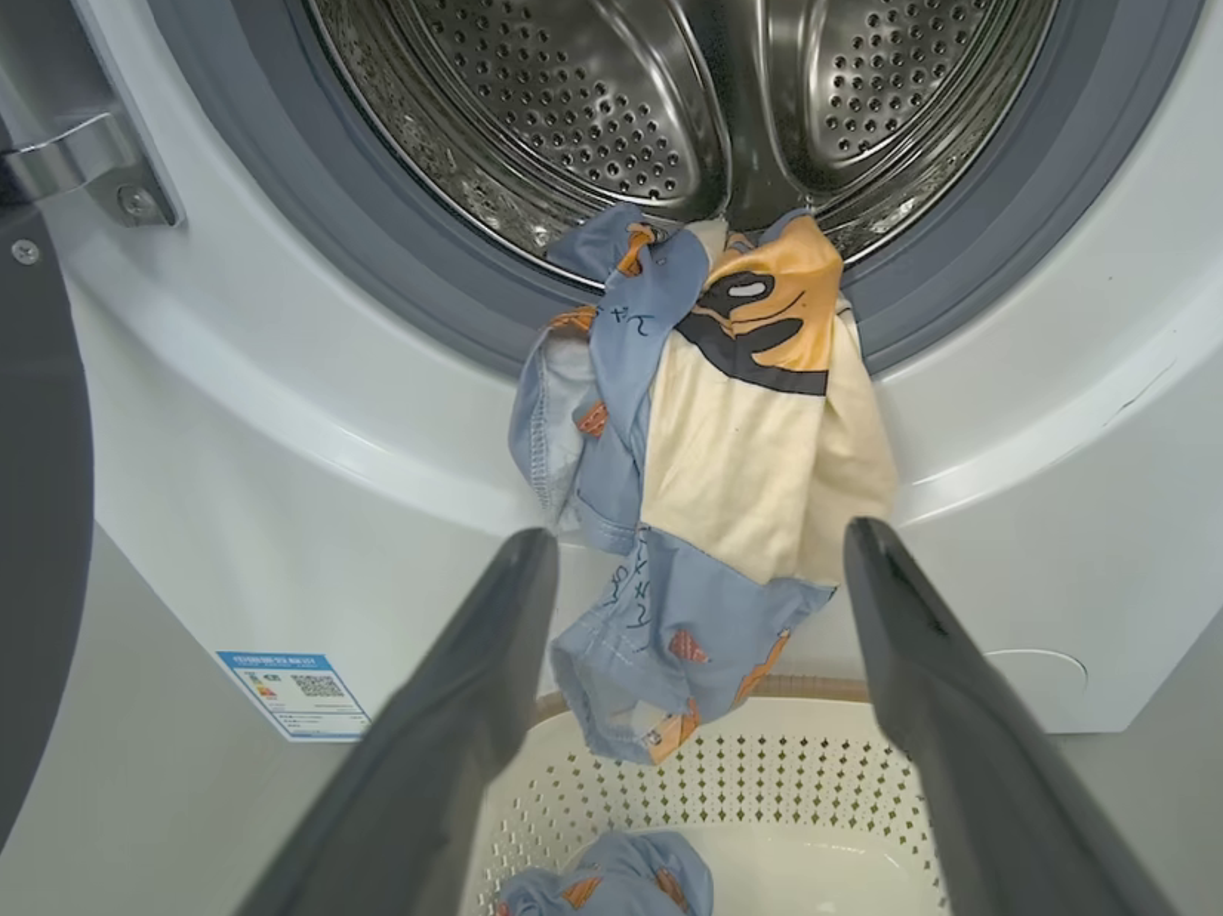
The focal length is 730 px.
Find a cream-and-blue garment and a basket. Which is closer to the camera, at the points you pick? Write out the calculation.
Cream-and-blue garment: at (699, 440), depth ≈ 26.8 cm
Basket: at (785, 790), depth ≈ 42.8 cm
Depths: 26.8 < 42.8
Answer: cream-and-blue garment
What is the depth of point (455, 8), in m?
0.513
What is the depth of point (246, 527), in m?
0.323
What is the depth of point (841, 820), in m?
0.438
